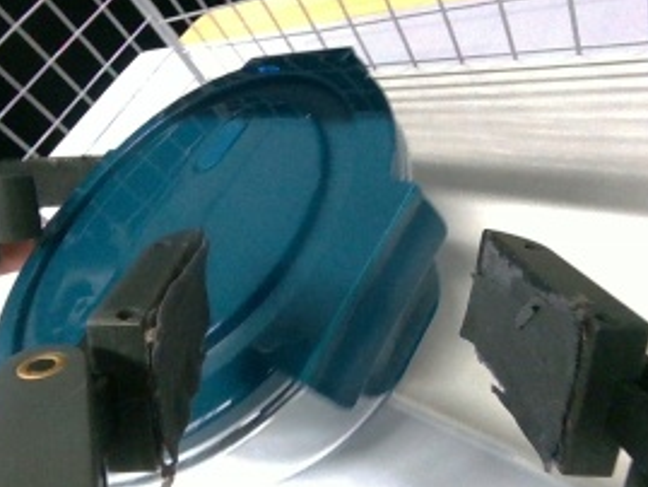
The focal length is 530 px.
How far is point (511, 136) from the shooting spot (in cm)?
20.8

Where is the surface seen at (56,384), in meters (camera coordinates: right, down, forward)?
(-0.033, 0.017, 0.061)

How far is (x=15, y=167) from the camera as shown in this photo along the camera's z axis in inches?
9.38

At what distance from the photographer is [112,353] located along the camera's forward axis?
0.069 m

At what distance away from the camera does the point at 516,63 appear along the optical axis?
0.763 feet

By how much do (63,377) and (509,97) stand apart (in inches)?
8.14

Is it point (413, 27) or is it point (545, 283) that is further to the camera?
point (413, 27)

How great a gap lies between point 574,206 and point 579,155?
2.3 cm

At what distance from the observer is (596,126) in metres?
0.191

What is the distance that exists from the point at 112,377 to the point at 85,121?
518 mm

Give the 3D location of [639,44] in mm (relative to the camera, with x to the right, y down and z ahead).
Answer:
(119, -75, 205)

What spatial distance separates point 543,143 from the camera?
0.650 feet

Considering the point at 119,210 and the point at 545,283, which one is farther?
the point at 119,210

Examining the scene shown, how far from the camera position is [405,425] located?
0.173 m

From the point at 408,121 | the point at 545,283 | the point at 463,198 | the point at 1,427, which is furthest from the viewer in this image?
the point at 408,121

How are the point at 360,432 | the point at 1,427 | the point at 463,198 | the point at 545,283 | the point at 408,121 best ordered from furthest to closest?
the point at 408,121, the point at 463,198, the point at 360,432, the point at 545,283, the point at 1,427

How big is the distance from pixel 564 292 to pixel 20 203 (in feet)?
0.590

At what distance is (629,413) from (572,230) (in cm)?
11.4

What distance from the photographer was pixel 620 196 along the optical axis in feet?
0.558

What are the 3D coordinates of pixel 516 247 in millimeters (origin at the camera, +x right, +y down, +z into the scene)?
(33, 1, 92)

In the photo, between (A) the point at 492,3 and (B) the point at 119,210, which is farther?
(A) the point at 492,3

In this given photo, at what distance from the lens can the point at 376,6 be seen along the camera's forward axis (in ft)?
1.130

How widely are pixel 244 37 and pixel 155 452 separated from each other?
41.1cm
